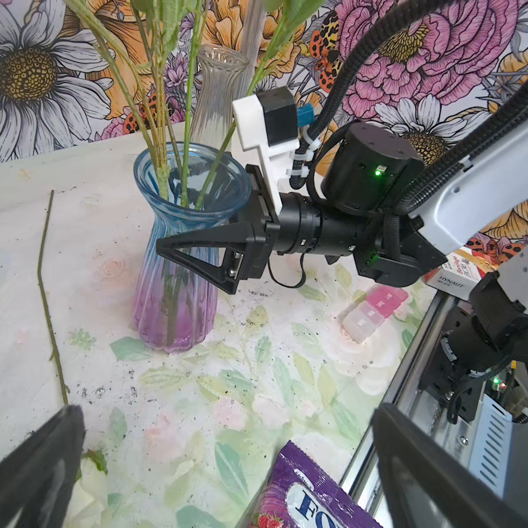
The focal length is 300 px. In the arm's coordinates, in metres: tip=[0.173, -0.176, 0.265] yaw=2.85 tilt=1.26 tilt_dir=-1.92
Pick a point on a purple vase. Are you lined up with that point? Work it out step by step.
Purple vase: at (174, 295)
Where the gripper would land, going straight down: (173, 524)
Offset right in the image ~ -0.027 m
Offset up in the image ~ 0.162 m
Image right, in the arm's axes = (cos(yaw), sin(yaw)) = (cos(2.85), sin(2.85)) = (-0.958, 0.287)
Image up, in the arm's axes = (-sin(yaw), cos(yaw)) = (-0.287, -0.958)
Move = offset right * image right + offset up * image up = -0.027 * (-0.958, 0.287) + 0.162 * (-0.287, -0.958) = (-0.021, -0.163) m
Goal = tip + move = (0.173, -0.176) + (-0.021, -0.163) = (0.152, -0.339) m
Length of the move = sqrt((-0.021)**2 + (-0.163)**2) = 0.164 m
Lined up (within 0.02 m)? 0.164 >= 0.02, so no
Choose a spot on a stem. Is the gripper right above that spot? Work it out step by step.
Stem: at (56, 356)
Where the gripper would land, going straight down: (173, 524)
Offset right in the image ~ -0.153 m
Offset up in the image ~ 0.138 m
Image right, in the arm's axes = (cos(yaw), sin(yaw)) = (cos(2.85), sin(2.85)) = (-0.958, 0.287)
Image up, in the arm's axes = (-sin(yaw), cos(yaw)) = (-0.287, -0.958)
Move = offset right * image right + offset up * image up = -0.153 * (-0.958, 0.287) + 0.138 * (-0.287, -0.958) = (0.107, -0.176) m
Goal = tip + move = (0.173, -0.176) + (0.107, -0.176) = (0.280, -0.352) m
Length of the move = sqrt(0.107**2 + (-0.176)**2) = 0.206 m
Lined up (within 0.02 m)? 0.206 >= 0.02, so no
